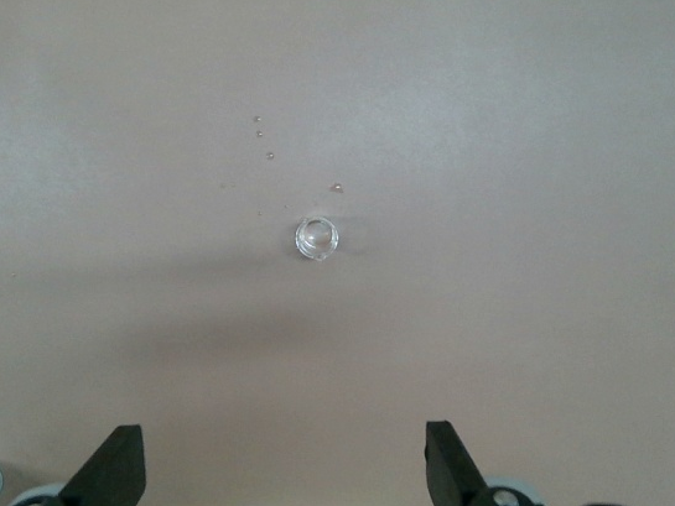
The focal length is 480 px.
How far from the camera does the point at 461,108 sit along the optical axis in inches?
24.10

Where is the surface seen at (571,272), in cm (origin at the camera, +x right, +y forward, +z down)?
(31.0, 64.6, 2.6)

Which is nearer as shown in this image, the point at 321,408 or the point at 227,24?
the point at 227,24

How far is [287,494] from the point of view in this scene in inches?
27.38

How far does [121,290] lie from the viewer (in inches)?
25.49

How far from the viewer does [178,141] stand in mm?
617

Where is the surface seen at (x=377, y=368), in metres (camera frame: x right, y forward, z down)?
(0.054, 0.665, 0.159)

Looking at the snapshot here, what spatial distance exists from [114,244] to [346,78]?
14.87 inches

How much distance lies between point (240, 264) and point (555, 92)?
1.508 feet

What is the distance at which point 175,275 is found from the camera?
0.644 meters

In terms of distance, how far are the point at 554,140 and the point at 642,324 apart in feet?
0.913

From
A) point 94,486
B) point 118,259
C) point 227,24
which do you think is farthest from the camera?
point 118,259

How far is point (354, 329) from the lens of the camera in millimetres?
656

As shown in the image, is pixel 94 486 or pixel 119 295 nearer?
pixel 94 486

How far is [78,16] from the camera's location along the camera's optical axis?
23.29 inches

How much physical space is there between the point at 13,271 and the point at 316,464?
19.96 inches

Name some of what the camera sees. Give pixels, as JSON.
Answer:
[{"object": "glass", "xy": [317, 236]}]

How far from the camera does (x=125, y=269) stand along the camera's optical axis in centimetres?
64.3
